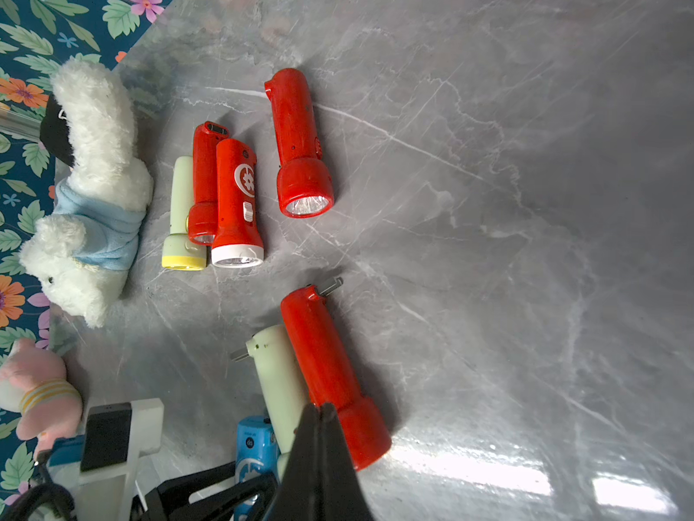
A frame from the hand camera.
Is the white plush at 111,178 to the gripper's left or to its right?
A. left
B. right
A
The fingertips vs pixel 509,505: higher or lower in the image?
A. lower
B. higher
B
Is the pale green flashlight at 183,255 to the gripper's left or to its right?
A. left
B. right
A
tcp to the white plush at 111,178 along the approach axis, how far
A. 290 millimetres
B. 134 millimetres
A
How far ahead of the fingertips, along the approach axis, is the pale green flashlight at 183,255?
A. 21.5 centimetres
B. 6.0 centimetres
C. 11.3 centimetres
A
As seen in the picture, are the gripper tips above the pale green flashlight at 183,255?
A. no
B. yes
A
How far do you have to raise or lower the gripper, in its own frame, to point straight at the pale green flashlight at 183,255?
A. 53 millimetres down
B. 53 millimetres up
A
